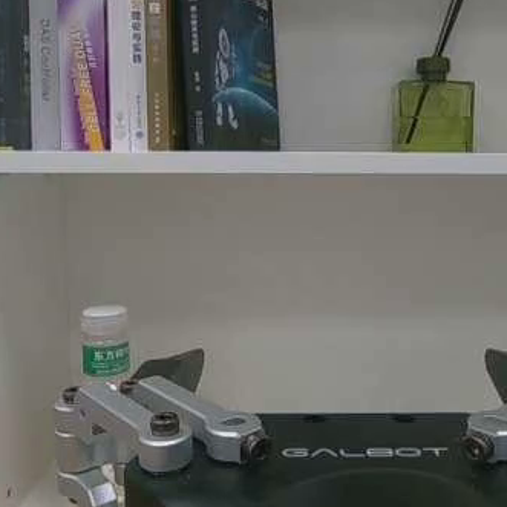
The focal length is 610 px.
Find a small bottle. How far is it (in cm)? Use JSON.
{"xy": [432, 106], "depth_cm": 71.9}
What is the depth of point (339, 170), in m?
0.487
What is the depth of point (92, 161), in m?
0.490
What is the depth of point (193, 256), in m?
0.749
